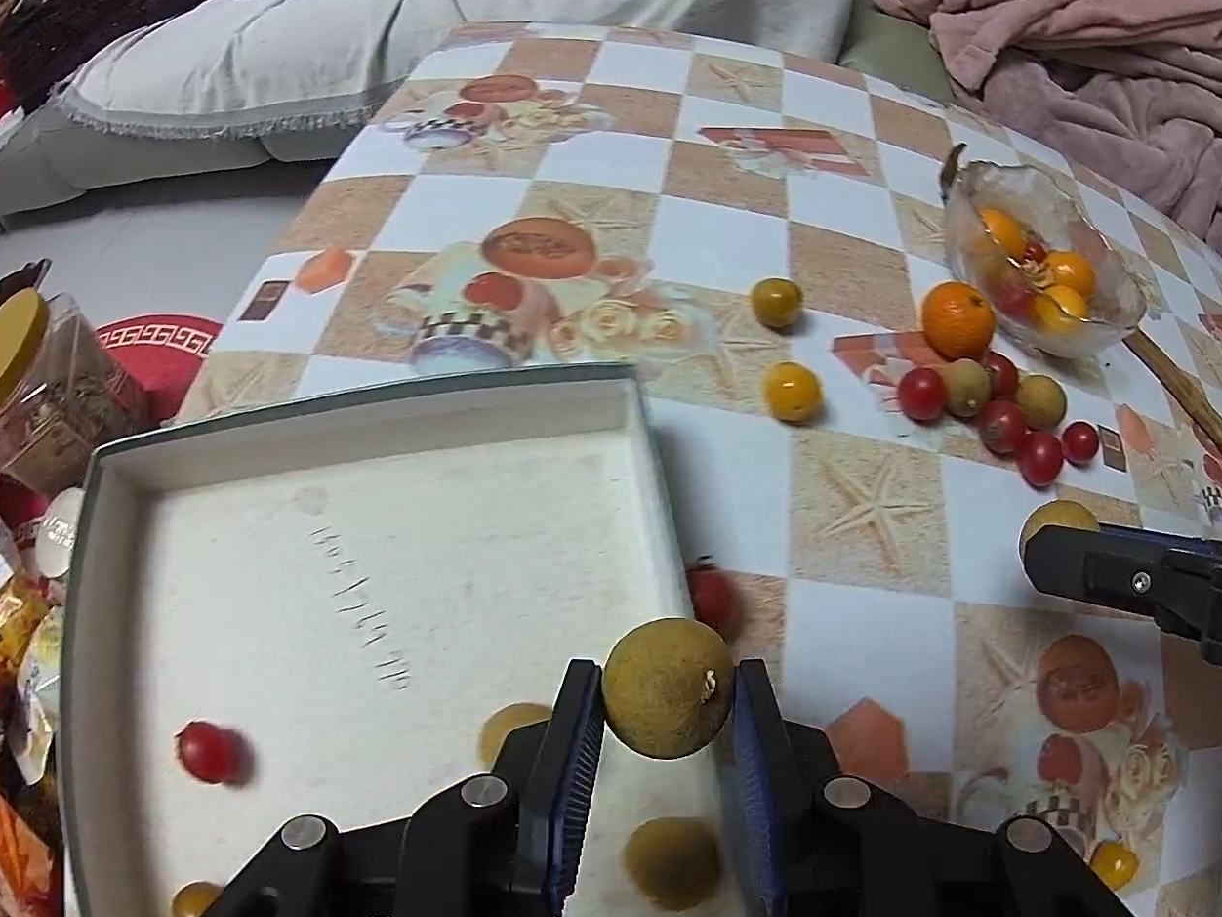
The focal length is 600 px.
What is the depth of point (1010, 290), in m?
0.236
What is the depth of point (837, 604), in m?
0.201
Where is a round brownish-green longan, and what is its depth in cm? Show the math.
Location: (668, 688)
Endpoints: (669, 617), (669, 760)
Apparent span = 760 − 617 = 143 px
Physical span ≈ 2.7 cm
Depth = focal length × physical span ÷ apparent span = 600 × 2.7 ÷ 143 = 11.3 cm
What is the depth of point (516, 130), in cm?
28.9
